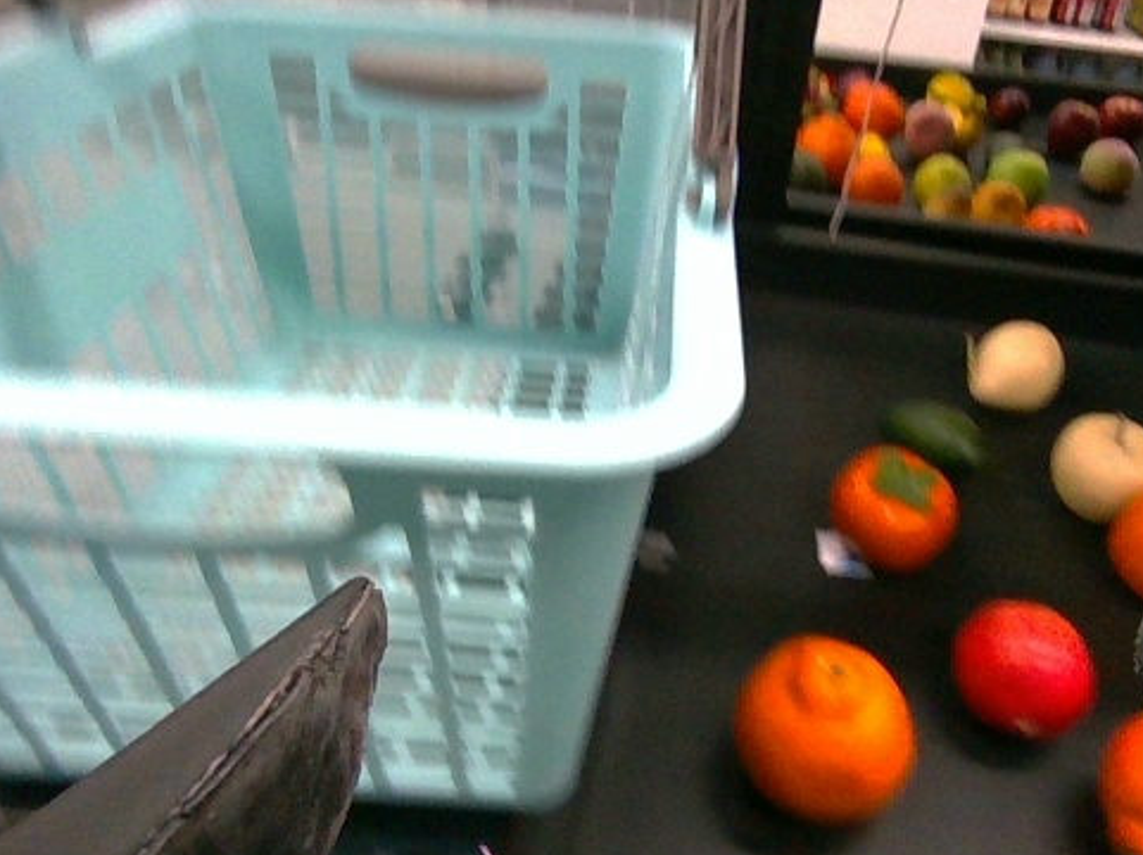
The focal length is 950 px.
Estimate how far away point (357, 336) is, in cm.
57.3
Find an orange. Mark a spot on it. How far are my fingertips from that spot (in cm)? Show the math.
Where the fingertips would meet: pixel (759, 617), depth: about 10.2 cm
Orange: pixel (828, 746), depth: about 47.1 cm
Forward = object depth - fingertip depth = 47.1 - 10.2 = 36.9 cm
Right of the fingertips: about 6.7 cm
Down from the fingertips: about 14.3 cm
Straight-line distance = sqrt(forward^2 + right^2 + down^2) = sqrt(36.9^2 + 6.7^2 + 14.3^2) = 40.1 cm
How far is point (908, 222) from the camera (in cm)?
103.2
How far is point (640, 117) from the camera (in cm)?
50.5
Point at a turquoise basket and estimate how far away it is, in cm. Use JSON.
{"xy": [310, 290], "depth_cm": 56.1}
